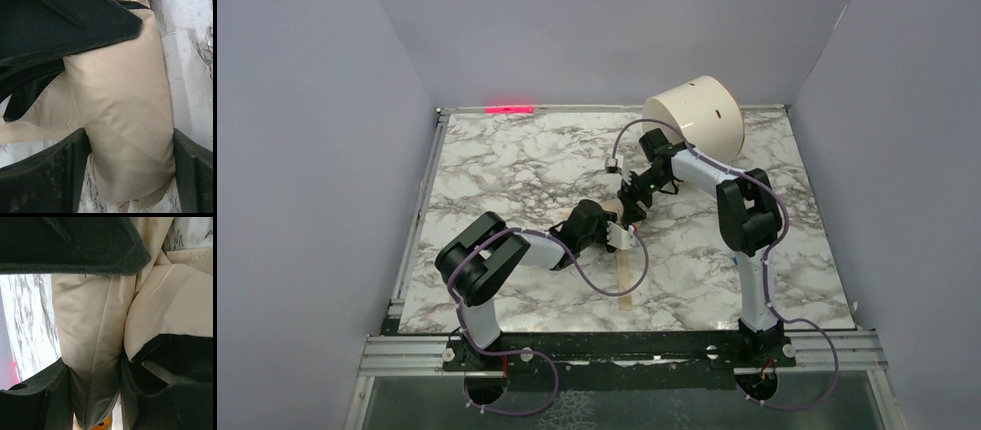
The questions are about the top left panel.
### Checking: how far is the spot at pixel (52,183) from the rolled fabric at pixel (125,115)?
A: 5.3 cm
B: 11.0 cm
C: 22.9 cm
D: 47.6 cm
A

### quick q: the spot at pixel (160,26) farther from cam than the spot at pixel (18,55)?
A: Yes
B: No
A

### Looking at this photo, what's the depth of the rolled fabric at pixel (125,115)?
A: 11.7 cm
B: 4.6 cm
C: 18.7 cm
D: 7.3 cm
A

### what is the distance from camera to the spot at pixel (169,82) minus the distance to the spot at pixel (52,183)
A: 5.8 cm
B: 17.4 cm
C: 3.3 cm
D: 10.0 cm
A

